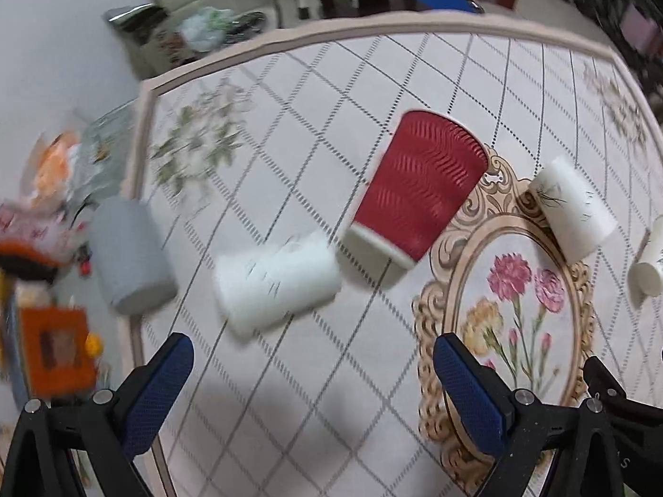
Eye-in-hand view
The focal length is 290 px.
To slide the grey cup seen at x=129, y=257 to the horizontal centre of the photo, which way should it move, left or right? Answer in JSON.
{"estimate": "right"}
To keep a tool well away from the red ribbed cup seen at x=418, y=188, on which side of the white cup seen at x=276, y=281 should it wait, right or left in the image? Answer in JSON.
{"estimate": "left"}
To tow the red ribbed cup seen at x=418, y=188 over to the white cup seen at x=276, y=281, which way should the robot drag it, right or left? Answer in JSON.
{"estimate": "left"}
